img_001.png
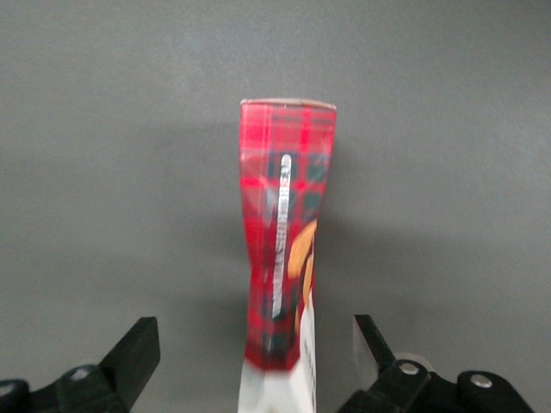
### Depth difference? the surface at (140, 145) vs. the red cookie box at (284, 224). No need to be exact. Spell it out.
Nine centimetres

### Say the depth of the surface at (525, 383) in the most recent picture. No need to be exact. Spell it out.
Twenty-seven centimetres

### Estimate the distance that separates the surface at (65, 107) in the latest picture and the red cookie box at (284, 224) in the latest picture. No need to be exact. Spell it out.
Twenty centimetres

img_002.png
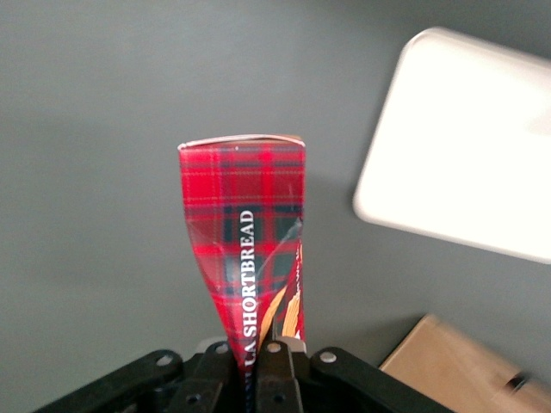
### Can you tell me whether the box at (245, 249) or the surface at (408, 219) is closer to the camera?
The box at (245, 249)

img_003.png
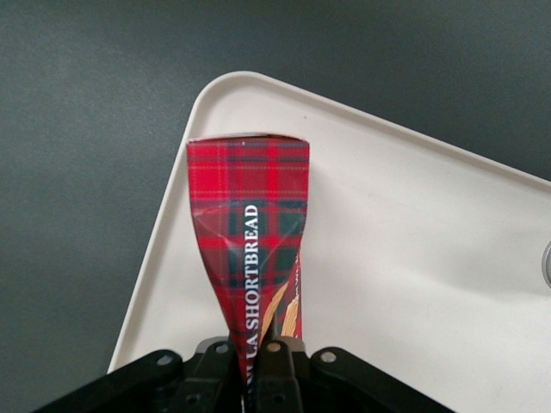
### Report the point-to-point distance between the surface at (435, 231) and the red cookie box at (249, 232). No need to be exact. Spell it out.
Eighteen centimetres

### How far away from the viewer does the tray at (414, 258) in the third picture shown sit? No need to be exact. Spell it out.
Twenty-four centimetres

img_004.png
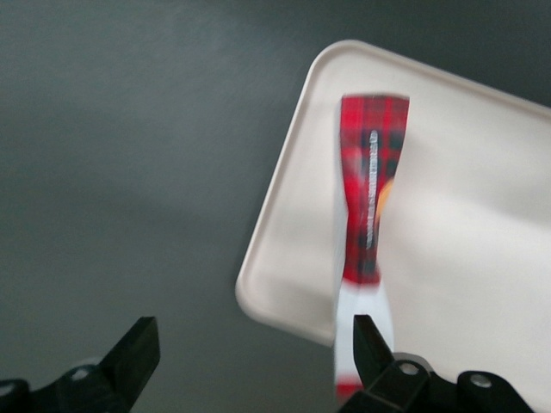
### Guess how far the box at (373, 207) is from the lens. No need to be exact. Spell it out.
Twenty centimetres

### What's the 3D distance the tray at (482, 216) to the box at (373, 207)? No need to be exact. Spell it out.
Sixteen centimetres

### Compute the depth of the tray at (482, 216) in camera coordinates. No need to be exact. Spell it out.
Thirty centimetres

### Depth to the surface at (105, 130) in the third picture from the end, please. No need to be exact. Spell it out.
Forty-six centimetres

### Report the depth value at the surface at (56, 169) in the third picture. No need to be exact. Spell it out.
Twenty-one centimetres

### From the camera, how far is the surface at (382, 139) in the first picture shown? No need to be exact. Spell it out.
Twenty-four centimetres

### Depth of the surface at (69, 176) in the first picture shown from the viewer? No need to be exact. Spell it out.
Twenty-five centimetres

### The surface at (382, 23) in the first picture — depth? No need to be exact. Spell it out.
Twenty-three centimetres

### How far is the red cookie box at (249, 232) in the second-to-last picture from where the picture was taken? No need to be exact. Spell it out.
Eleven centimetres

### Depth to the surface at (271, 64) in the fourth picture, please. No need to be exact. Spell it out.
Twenty-nine centimetres

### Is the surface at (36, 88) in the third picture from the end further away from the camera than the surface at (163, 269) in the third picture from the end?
Nope

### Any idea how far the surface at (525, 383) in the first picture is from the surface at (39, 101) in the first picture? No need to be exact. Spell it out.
Forty-three centimetres

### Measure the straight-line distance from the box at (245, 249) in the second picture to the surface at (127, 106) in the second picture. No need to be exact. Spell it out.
Forty-one centimetres

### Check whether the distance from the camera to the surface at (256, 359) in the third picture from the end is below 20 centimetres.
Yep

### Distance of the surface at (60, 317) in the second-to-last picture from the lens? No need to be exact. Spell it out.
Twenty-two centimetres

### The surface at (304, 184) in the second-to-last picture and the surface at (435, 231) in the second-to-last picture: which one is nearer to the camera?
The surface at (304, 184) in the second-to-last picture

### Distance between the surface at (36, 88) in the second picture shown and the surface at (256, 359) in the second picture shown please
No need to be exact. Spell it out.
Fifty centimetres

